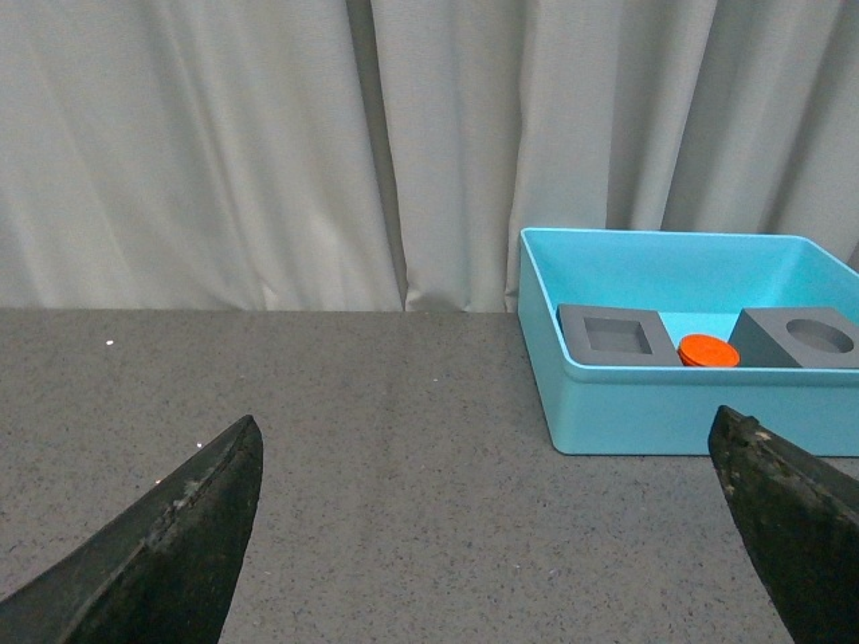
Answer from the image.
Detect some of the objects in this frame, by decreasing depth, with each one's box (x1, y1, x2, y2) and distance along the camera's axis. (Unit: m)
- gray curtain: [0, 0, 859, 311]; 0.523 m
- orange cylinder: [678, 334, 740, 368]; 0.466 m
- gray block square recess: [557, 305, 682, 366]; 0.464 m
- gray block square recess: [729, 307, 859, 369]; 0.458 m
- blue plastic bin: [518, 228, 859, 456]; 0.394 m

